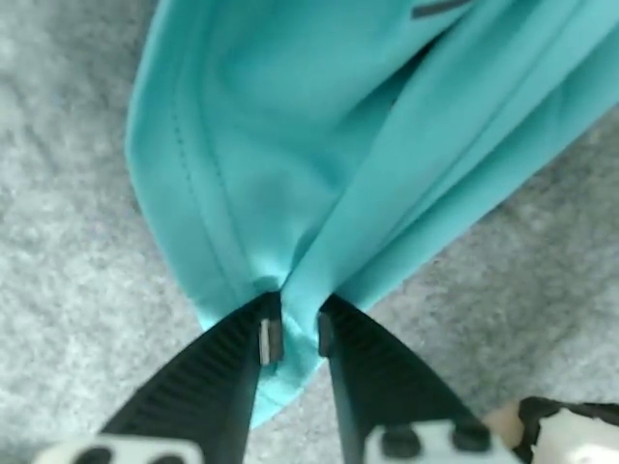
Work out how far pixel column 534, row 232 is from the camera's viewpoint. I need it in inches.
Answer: approximately 4.7 inches
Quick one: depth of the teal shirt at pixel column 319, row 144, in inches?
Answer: approximately 3.9 inches
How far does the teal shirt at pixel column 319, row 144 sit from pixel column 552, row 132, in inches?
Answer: approximately 2.1 inches
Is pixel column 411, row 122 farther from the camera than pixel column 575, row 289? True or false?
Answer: false
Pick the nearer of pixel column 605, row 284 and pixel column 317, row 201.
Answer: pixel column 317, row 201
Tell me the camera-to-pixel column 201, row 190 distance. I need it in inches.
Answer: approximately 4.0 inches
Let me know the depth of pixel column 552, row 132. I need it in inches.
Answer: approximately 3.9 inches
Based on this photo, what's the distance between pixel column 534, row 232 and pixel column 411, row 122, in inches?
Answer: approximately 2.0 inches
